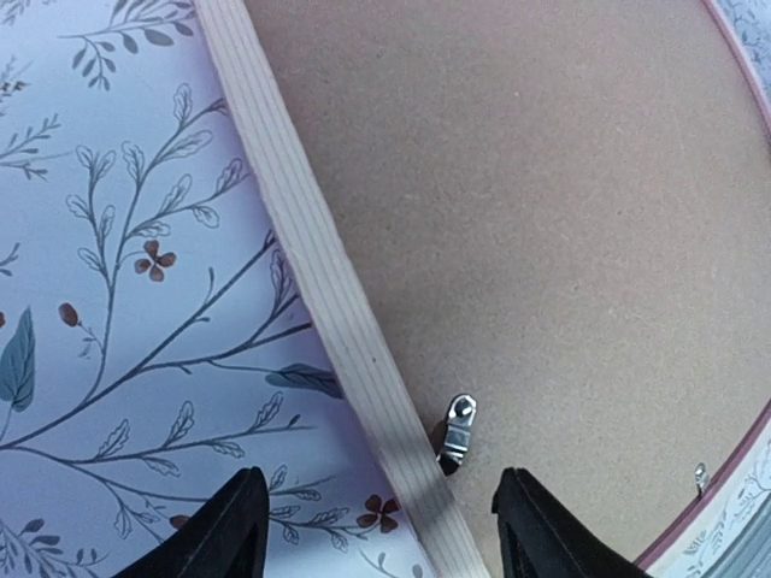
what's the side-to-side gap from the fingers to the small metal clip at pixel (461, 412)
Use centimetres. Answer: Right 2.5 cm
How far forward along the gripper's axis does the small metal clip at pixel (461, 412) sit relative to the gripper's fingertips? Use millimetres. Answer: 31 mm
